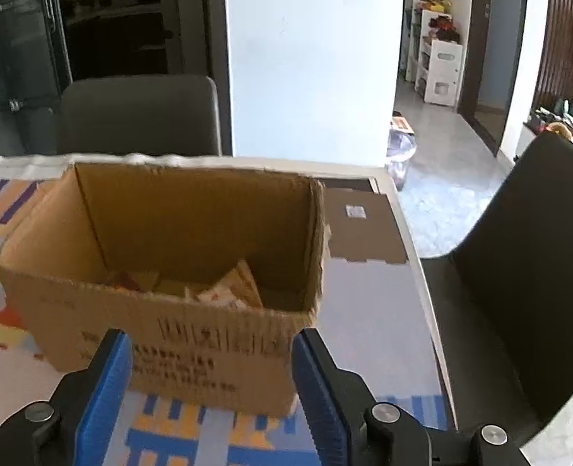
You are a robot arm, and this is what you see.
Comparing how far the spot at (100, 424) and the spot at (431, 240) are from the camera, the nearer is the spot at (100, 424).
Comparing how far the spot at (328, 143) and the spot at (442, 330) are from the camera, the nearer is the spot at (442, 330).
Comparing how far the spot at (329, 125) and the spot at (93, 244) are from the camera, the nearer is the spot at (93, 244).
